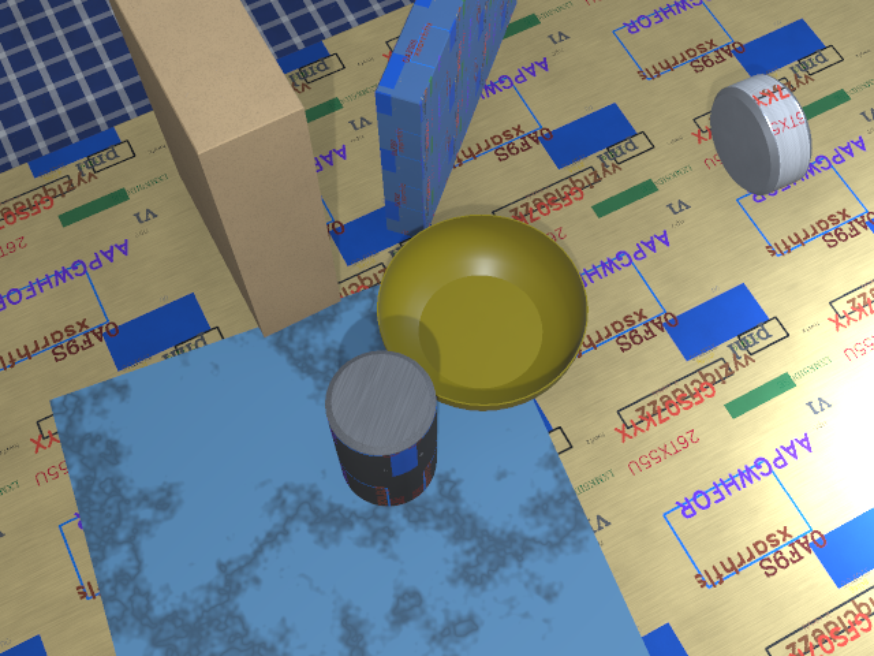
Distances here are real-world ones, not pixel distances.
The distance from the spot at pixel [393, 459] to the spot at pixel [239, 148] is 20 cm.
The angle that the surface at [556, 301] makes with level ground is 40°.
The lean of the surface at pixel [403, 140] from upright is 0°.
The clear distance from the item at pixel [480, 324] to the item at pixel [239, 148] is 3 cm.
